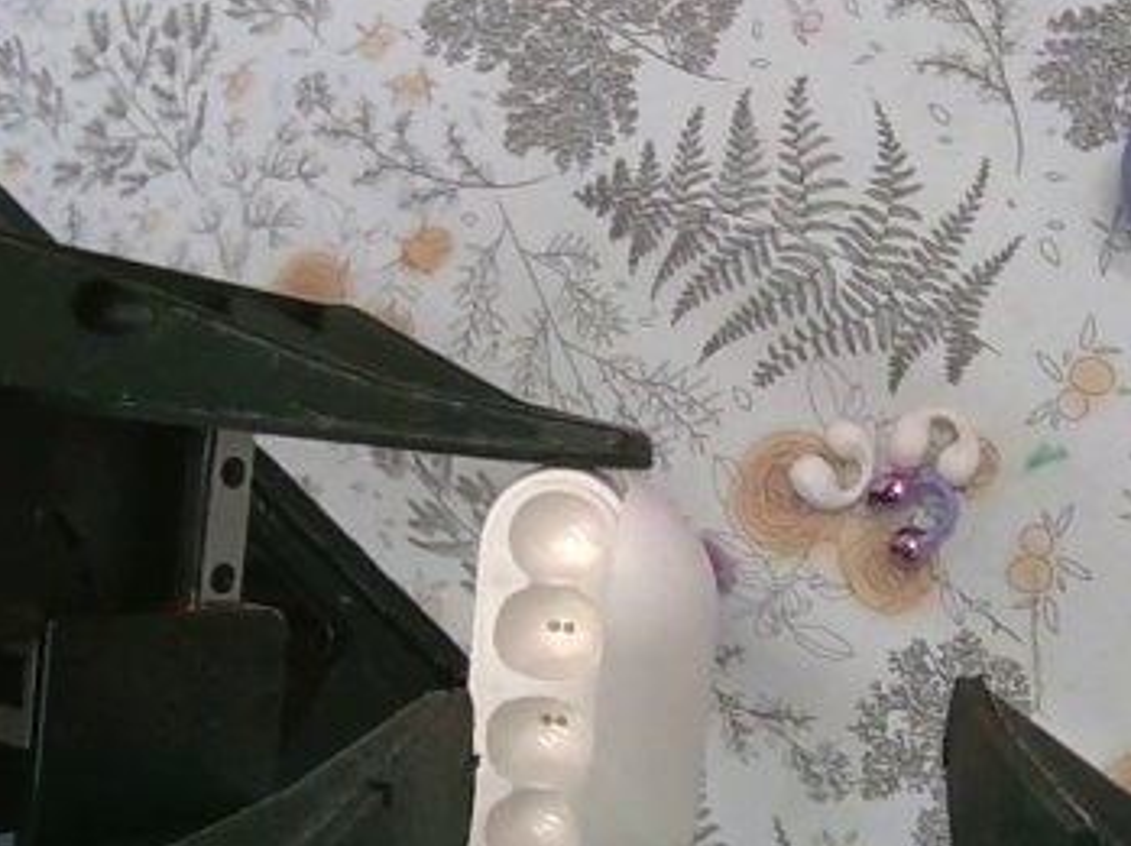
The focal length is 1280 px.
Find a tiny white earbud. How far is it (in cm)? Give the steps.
Position in the image: (831, 491)
Edges: (807, 501), (869, 439)
Apparent size = sqrt((869 - 807)**2 + (501 - 439)**2) = 88 px
Physical size ~ 2.7 cm
Distance from the camera = focal length * physical size / apparent size = 1280 * 2.7 / 88 = 39.3 cm
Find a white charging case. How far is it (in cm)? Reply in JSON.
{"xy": [594, 581], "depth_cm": 19.2}
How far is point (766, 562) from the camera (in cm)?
40.6
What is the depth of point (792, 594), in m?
0.401
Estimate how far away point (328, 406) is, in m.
0.185
